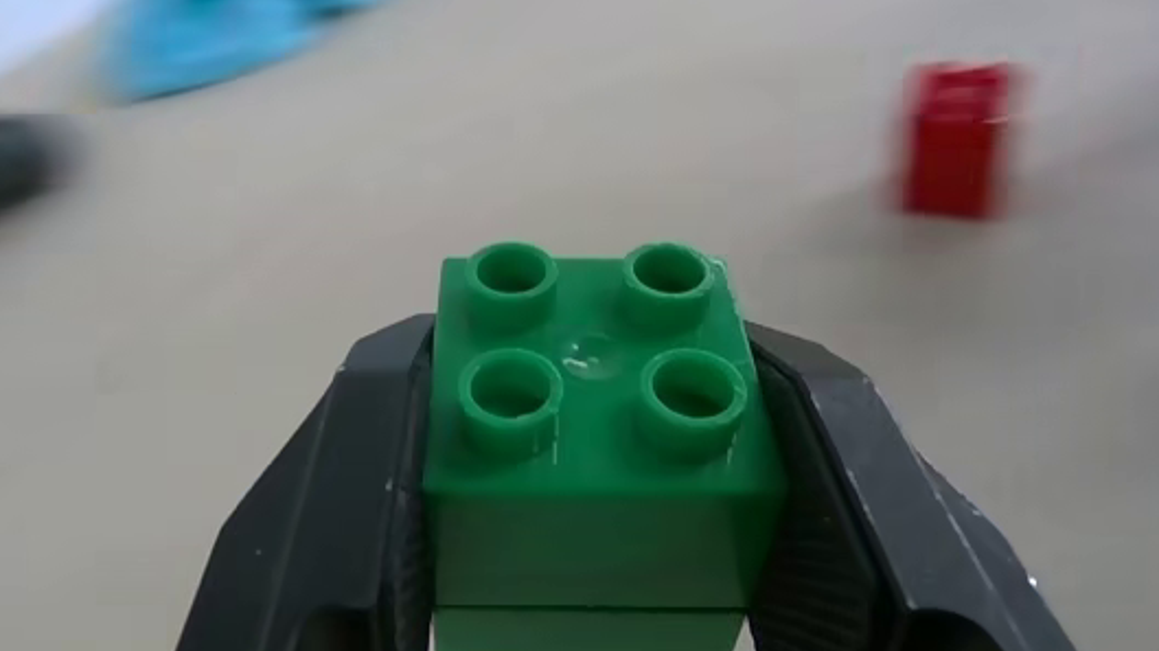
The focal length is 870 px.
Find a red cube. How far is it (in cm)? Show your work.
Location: (958, 115)
Opposite edges: (948, 216), (965, 66)
Span in pixels = √((965 − 948)² + (216 − 66)²) = 151 px
Actual span ≈ 4.9 cm
Distance = focal length × actual span ÷ span in pixels = 870 × 4.9 ÷ 151 = 28.2 cm
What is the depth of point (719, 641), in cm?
8.9
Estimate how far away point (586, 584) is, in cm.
8.3
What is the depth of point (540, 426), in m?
0.073
